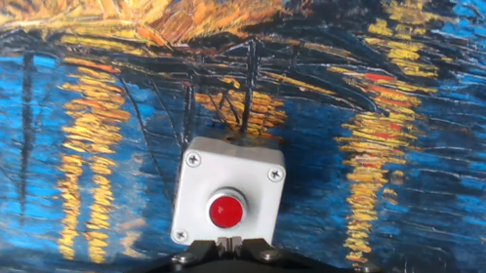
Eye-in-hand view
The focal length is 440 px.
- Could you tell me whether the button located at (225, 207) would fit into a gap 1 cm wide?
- Nope
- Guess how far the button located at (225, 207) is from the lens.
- About 309 mm
